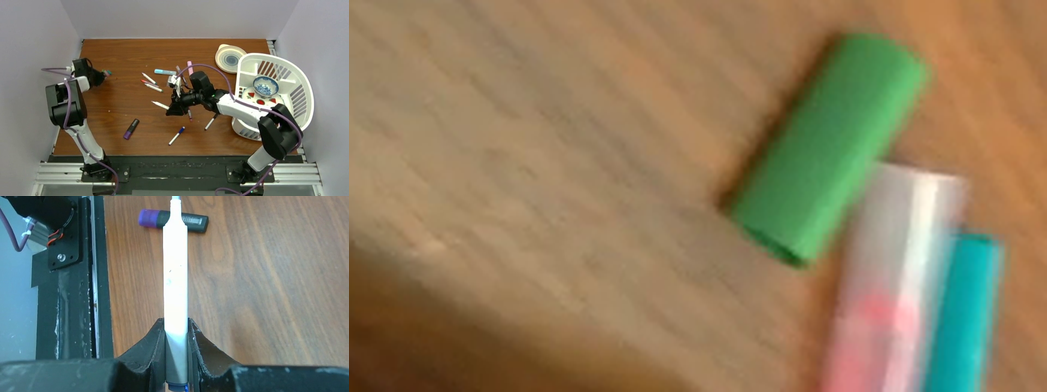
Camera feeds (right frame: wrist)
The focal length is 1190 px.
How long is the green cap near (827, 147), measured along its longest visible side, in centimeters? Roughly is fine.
Somewhere around 3 cm.
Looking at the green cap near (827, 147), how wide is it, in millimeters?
12 mm wide.
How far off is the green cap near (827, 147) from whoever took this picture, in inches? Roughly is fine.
Maybe 6 in.
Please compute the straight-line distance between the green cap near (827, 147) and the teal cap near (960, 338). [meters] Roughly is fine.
About 0.04 m.
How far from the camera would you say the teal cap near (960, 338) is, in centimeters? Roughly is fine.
Depth: 17 cm.
